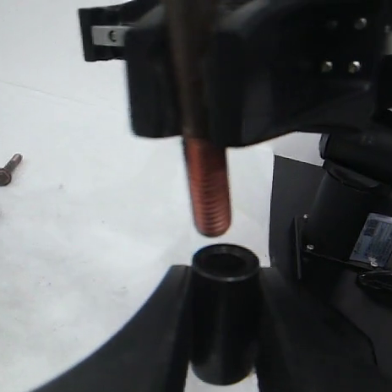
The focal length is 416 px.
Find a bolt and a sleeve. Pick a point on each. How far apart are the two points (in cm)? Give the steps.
Bolt: at (206, 187), depth ≈ 8.7 cm
Sleeve: at (224, 305), depth ≈ 10.2 cm
Gap in the image plane ≈ 2.9 cm
Depth gap = 10.2 - 8.7 = 1.5 cm
Distance = √(gap in the image plane² + depth gap²) = √(2.9² + 1.5²) = 3.3 cm
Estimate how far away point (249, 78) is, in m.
0.071
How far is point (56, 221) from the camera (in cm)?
42.2
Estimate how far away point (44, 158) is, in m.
0.534
